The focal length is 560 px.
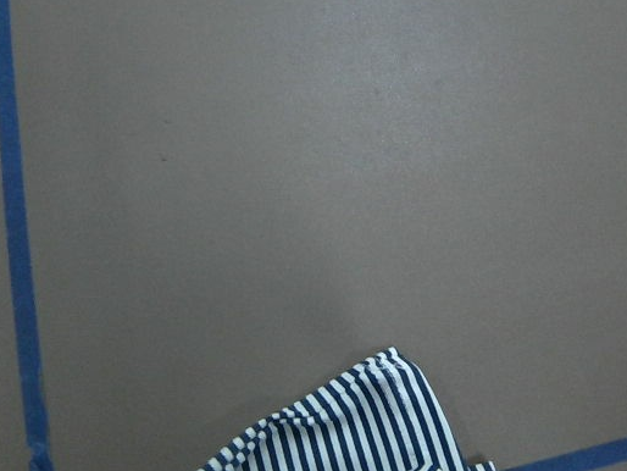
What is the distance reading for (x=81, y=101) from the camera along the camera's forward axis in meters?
0.301

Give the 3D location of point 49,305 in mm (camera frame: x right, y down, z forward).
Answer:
(-124, 33, 275)

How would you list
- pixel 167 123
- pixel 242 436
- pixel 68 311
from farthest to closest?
1. pixel 167 123
2. pixel 68 311
3. pixel 242 436

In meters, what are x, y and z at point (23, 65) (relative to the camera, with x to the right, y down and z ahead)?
(-0.154, -0.091, 0.306)

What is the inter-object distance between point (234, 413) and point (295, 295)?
0.197ft

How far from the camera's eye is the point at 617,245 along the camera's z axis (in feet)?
0.926

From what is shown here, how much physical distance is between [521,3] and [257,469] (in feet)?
0.937

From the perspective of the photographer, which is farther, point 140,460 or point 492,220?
point 492,220

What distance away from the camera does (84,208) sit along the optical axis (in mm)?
287

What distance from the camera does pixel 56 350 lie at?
0.270m

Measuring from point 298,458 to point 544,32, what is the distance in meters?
0.262

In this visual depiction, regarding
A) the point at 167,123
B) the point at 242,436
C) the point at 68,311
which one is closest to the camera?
the point at 242,436

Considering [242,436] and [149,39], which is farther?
[149,39]

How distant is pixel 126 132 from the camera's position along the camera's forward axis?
297 millimetres

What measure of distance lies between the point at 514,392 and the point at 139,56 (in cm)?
25.8

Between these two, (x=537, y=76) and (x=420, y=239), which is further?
(x=537, y=76)

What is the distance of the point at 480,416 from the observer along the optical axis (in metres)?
0.263

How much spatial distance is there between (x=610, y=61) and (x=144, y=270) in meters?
0.277

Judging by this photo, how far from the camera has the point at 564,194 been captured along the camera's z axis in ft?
0.948

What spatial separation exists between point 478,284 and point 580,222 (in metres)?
0.064

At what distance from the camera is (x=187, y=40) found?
0.310 metres

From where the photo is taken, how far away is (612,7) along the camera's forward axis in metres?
0.317

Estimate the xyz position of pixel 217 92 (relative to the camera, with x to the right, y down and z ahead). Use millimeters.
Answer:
(-51, -77, 303)
